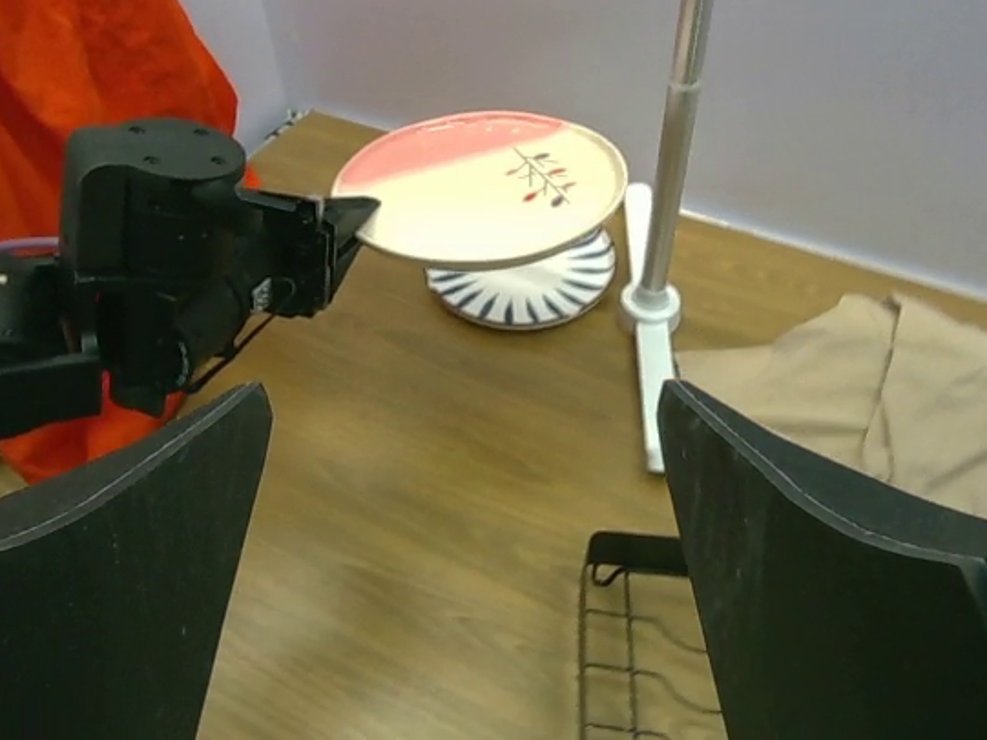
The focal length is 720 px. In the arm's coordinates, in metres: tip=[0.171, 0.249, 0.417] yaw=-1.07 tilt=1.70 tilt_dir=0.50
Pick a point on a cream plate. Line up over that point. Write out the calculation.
Cream plate: pixel (480, 192)
Where the gripper would land: below the image
Gap right in the image ≈ -0.003 m
Gap up in the image ≈ 0.337 m
Image right, in the arm's axes = (cos(yaw), sin(yaw)) = (cos(-1.07), sin(-1.07)) = (0.480, -0.877)
Image up, in the arm's axes = (-sin(yaw), cos(yaw)) = (0.877, 0.480)
Move = gap right · image right + gap up · image up = -0.003 · (0.480, -0.877) + 0.337 · (0.877, 0.480) = (0.294, 0.164) m
Target = tip + move = (0.171, 0.249) + (0.294, 0.164) = (0.465, 0.413) m
Length of the move = √(0.294² + 0.164²) = 0.337 m
Lined up before the move (within 0.02 m)? 0.337 ≥ 0.02, so no
